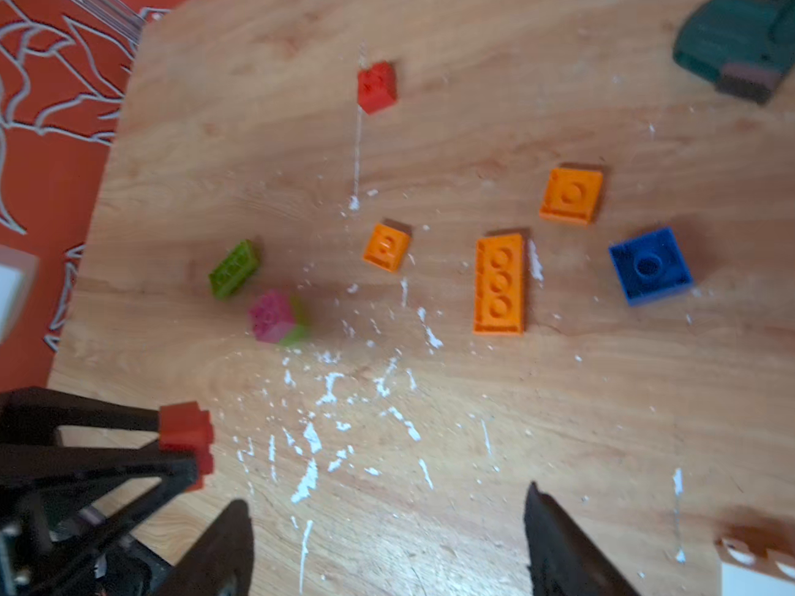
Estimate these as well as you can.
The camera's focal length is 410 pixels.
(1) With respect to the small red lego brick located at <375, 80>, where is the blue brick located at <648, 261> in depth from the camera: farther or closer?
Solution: Closer.
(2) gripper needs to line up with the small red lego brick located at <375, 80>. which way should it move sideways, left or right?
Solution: Left.
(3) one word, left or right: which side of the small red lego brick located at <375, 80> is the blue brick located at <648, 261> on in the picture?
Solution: Right.
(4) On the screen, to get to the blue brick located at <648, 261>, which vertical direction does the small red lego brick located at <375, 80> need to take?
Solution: Down.
